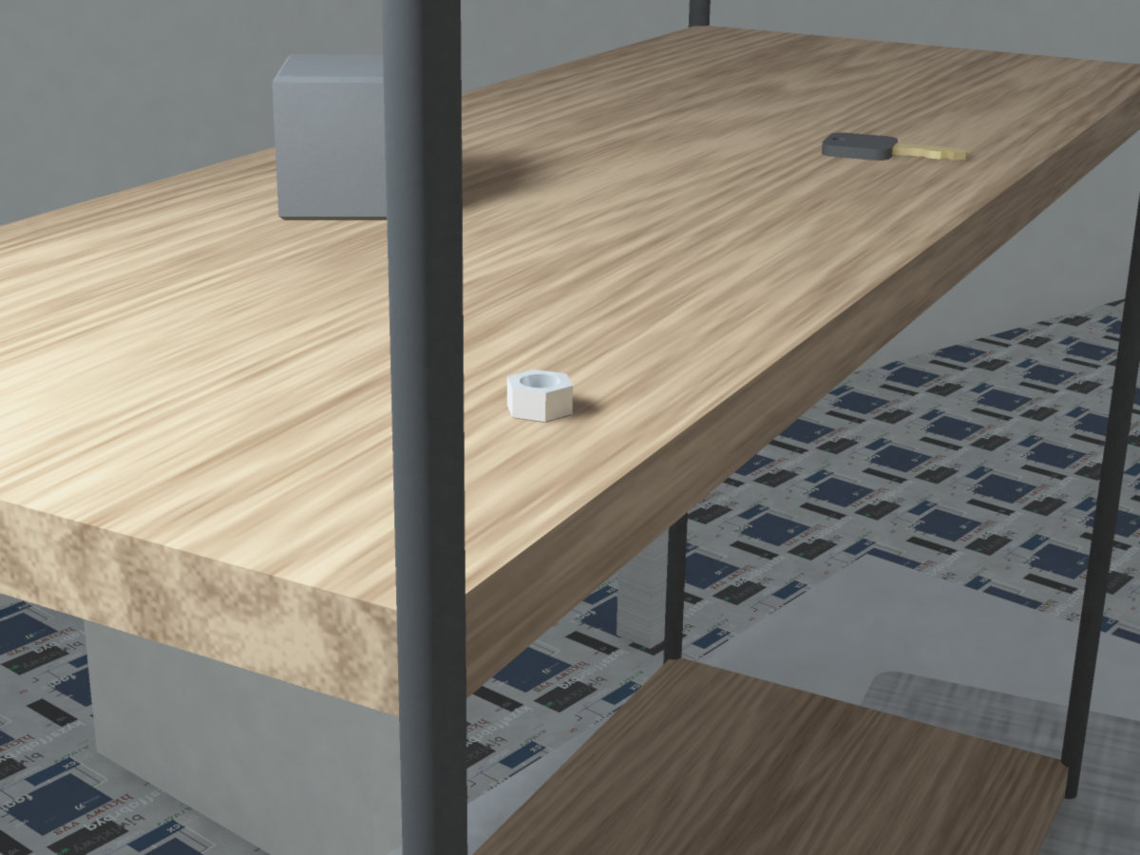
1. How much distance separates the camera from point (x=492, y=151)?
45.2 cm
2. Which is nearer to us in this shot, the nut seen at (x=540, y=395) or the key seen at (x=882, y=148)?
the nut
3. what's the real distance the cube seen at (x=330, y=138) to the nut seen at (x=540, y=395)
13.3 cm
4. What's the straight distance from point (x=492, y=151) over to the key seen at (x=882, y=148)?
10.3 cm
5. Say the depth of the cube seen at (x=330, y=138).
37.4 cm
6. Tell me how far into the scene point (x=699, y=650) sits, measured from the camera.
271.1 cm
